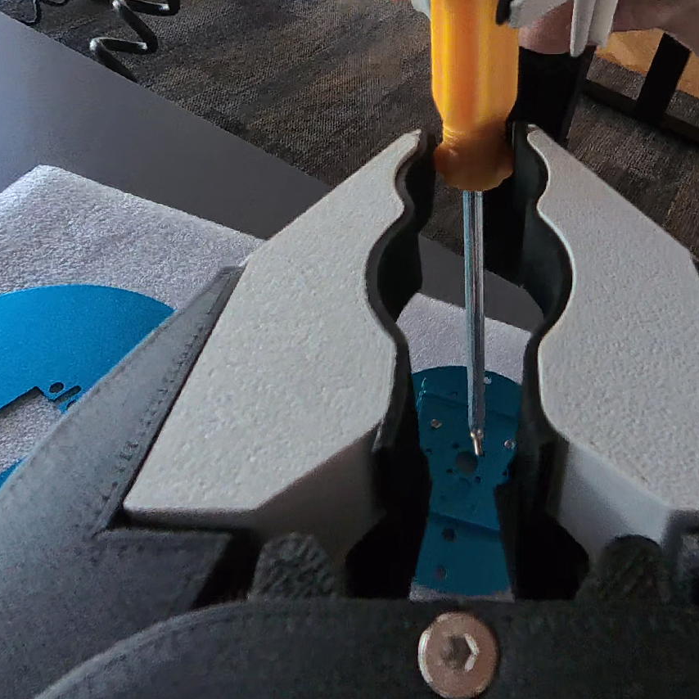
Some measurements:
checking depth order, the spot at (688, 269) or the spot at (182, 171) nearer the camera?
Answer:
The spot at (688, 269), I think.
For this image, determine the depth of the spot at (324, 47).
Answer:
171 cm, roughly.
the camera and the spot at (626, 76) more than 100 cm apart?
Answer:
yep
What's the distance between the spot at (324, 24) and the spot at (688, 269)?
Answer:
Somewhere around 194 cm.
Work out how far the spot at (651, 252) is from the camera's viewpoint.
Answer:
Maybe 9 cm.
Depth of the spot at (71, 355) from the viewer?
Answer:
It's 26 cm away.
The spot at (324, 24) — depth?
Answer:
Somewhere near 179 cm.
Work out how far the spot at (71, 355) is from the spot at (651, 252).
Answer:
Approximately 22 cm.
